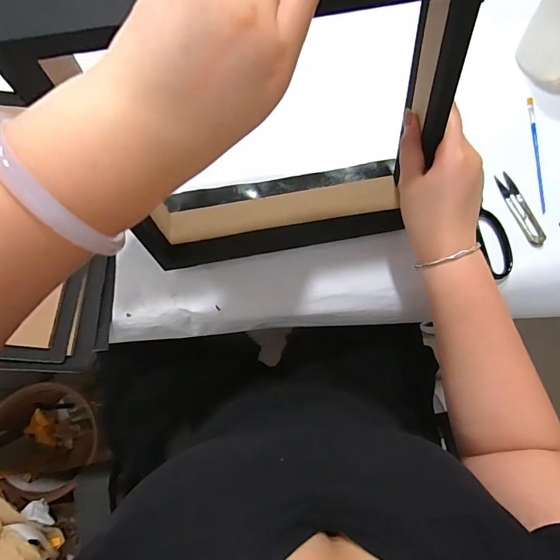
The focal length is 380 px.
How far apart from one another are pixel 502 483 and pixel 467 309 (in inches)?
6.32

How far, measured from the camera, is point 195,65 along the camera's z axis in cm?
20.9

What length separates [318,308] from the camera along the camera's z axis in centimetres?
46.1

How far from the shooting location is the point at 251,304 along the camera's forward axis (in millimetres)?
459

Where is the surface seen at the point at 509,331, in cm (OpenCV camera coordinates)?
(22.6, 5.1, 34.8)

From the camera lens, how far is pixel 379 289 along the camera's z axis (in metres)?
0.45

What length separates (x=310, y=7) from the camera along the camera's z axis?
0.23 metres

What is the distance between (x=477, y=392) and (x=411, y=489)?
13.8 cm

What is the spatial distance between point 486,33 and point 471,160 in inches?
13.56

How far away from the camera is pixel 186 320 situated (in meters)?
0.47

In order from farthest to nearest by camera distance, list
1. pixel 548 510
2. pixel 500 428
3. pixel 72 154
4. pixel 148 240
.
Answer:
pixel 148 240 > pixel 500 428 > pixel 548 510 > pixel 72 154

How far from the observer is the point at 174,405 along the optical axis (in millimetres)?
621

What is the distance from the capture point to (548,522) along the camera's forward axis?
242 mm

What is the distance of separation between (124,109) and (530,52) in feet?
1.76

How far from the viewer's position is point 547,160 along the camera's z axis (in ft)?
1.52

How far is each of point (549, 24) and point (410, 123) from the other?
0.27 metres

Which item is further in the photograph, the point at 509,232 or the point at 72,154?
the point at 509,232

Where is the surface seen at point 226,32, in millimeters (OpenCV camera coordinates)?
(-25, -121, 208)

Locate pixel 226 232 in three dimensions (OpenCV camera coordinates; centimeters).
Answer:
(-6.1, -5.3, 47.8)

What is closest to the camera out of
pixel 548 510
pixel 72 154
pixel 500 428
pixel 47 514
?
pixel 72 154

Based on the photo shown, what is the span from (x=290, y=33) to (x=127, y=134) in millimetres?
105

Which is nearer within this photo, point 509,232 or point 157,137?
point 157,137

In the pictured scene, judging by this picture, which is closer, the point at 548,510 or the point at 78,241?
the point at 78,241
